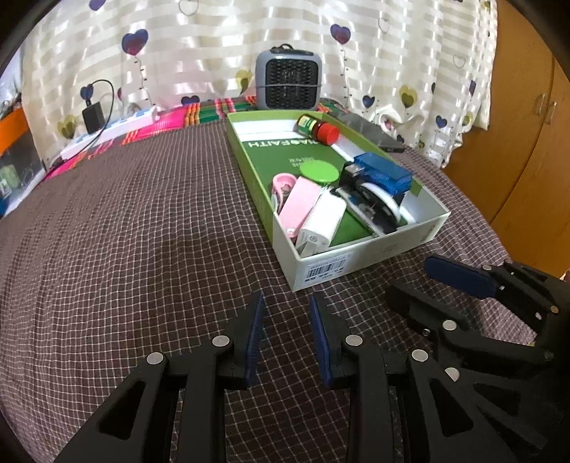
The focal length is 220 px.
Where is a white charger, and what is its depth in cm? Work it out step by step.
Location: (322, 223)
Opposite edges: (306, 218), (335, 233)
Size in the image = √((335 - 306)² + (233 - 218)²) = 33 px
Real size ≈ 1.9 cm
Depth = focal length × real size / size in the image = 220 × 1.9 / 33 = 12.7 cm
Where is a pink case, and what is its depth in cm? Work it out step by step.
Location: (299, 205)
Opposite edges: (285, 201), (308, 214)
Size in the image = √((308 - 285)² + (214 - 201)²) = 26 px
Real size ≈ 1.7 cm
Depth = focal length × real size / size in the image = 220 × 1.7 / 26 = 14.4 cm
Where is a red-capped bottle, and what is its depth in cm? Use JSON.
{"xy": [319, 129], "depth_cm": 25.6}
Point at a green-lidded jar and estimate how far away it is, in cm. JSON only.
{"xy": [319, 172], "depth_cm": 16.9}
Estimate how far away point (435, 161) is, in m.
0.68
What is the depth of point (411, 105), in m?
0.50
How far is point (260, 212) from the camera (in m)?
0.16
